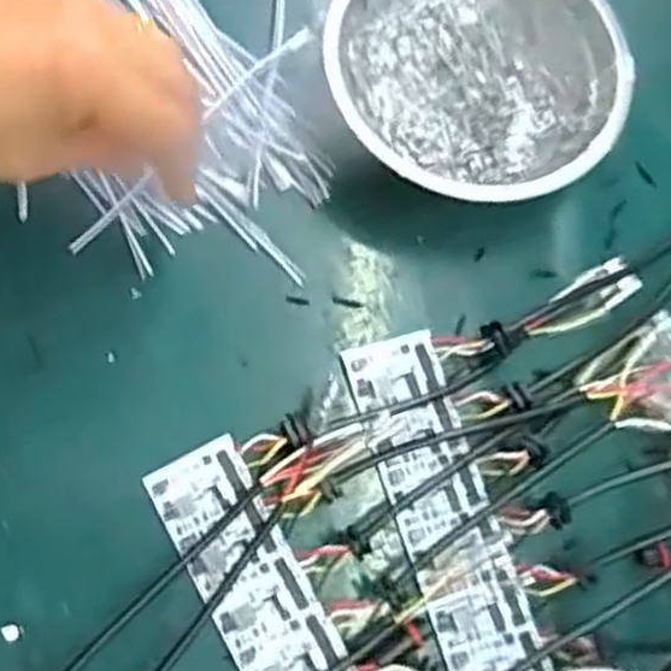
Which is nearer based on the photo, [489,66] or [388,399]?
[388,399]

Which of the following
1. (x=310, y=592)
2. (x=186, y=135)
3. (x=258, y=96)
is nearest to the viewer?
(x=186, y=135)

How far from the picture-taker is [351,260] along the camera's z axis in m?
0.396

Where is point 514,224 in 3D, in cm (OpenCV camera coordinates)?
(7.9, -5.1, 41.5)

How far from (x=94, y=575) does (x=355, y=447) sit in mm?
116

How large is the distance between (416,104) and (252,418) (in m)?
0.164

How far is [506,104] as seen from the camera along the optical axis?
0.418 metres

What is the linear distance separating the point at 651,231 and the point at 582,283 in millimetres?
43

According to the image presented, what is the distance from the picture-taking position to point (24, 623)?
1.085ft

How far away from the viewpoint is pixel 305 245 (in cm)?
39.3

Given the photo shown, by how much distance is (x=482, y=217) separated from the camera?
413 mm

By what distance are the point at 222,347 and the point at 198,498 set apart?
6.4 centimetres

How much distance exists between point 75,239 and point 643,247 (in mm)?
253

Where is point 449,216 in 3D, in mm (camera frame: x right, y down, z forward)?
(50, -54, 410)

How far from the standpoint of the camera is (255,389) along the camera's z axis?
37.1 centimetres

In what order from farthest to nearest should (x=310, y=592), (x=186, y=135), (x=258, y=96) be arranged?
(x=258, y=96), (x=310, y=592), (x=186, y=135)

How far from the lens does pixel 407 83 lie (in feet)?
1.352

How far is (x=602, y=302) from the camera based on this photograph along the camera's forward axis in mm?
407

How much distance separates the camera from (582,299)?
406mm

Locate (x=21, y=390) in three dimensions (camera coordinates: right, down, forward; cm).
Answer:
(-13.2, 2.3, 35.2)

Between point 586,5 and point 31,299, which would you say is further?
point 586,5

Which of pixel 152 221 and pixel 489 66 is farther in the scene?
pixel 489 66

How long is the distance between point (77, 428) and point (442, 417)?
0.503 ft
